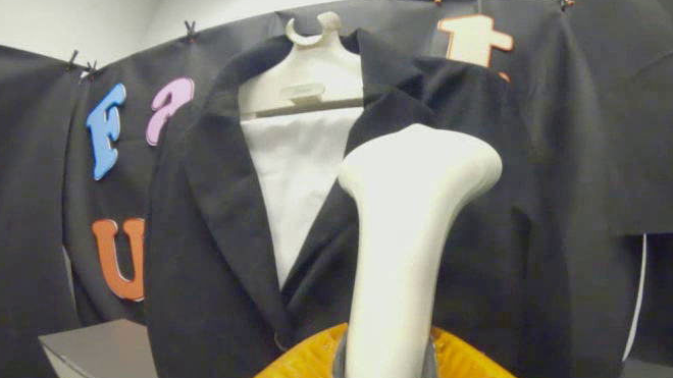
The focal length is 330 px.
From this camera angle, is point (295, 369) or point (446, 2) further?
point (446, 2)

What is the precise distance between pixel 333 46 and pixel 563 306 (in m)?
0.38

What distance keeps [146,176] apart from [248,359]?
0.87 meters

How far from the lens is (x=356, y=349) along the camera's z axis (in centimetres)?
10.4

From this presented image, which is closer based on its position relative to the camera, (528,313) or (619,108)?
(528,313)

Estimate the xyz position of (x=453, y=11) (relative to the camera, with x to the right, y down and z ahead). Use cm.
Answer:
(30.3, -57.9, 75.2)

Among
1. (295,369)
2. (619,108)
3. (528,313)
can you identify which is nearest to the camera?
(295,369)

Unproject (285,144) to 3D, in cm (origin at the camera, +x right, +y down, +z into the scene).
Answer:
(-4.8, -4.7, 29.8)

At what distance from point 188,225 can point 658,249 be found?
2.739 feet

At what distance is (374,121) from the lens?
0.25 metres

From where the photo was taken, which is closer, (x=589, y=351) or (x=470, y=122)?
(x=470, y=122)

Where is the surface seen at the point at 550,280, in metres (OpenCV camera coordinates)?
(0.173, 0.088, 0.219)

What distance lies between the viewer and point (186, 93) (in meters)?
0.91

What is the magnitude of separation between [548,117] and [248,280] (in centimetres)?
75.2

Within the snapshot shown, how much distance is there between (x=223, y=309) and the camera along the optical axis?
10.27 inches

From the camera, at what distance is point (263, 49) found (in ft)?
1.17

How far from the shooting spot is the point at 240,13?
1.34 meters

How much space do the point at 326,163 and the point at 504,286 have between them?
184 mm

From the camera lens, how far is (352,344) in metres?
0.11

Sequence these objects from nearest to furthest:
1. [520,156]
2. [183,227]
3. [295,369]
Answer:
[295,369] → [520,156] → [183,227]

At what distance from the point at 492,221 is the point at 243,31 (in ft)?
3.23

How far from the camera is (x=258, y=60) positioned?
1.157 feet

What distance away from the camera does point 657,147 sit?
1.307ft
